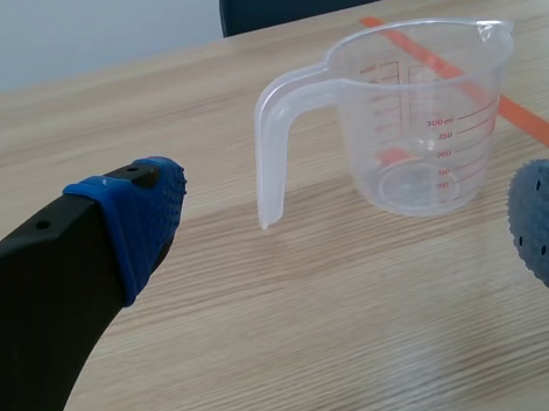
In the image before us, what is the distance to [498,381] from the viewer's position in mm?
173

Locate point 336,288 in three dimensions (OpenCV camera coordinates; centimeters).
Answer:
(3.1, 4.1, 22.8)

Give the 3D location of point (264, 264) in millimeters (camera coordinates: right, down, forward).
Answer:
(-5, 32, 252)

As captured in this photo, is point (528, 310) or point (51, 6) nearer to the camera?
point (528, 310)

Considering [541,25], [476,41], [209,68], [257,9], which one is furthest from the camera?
[257,9]

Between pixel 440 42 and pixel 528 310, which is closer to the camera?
pixel 528 310

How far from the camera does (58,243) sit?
8.0 centimetres

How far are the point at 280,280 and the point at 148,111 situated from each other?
0.941 feet

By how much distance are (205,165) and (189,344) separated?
6.38 inches

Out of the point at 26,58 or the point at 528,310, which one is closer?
the point at 528,310

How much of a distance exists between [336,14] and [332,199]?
41.7 cm

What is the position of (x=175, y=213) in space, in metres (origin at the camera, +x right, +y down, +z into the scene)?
(-0.025, 0.002, 0.119)

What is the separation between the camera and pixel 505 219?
239 millimetres

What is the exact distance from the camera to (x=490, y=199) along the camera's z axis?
25.4cm

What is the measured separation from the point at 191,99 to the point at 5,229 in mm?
209

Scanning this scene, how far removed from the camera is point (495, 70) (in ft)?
0.658

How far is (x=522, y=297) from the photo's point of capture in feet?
0.654

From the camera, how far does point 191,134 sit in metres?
0.399

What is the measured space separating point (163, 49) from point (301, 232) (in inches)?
31.41

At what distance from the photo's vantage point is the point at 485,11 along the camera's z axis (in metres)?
0.510

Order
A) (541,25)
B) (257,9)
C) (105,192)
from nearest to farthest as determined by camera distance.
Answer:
(105,192), (541,25), (257,9)

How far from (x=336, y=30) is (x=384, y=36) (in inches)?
12.64

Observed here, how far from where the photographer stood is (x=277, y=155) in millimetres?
245
